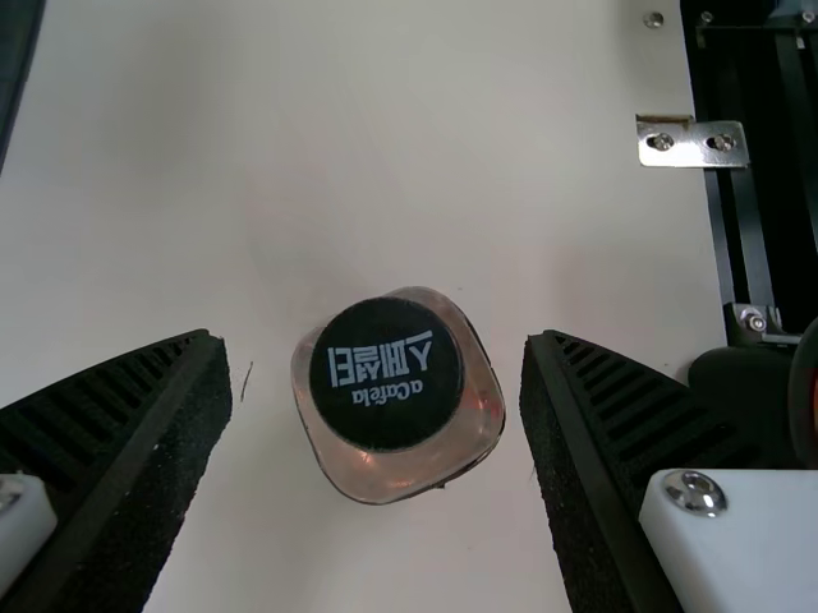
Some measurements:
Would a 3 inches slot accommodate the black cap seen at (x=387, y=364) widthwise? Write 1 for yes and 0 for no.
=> 1
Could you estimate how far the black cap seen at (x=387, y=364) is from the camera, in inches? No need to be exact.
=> Roughly 5 inches from the viewpoint.
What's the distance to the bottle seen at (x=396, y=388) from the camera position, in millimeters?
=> Looks like 121 millimeters.
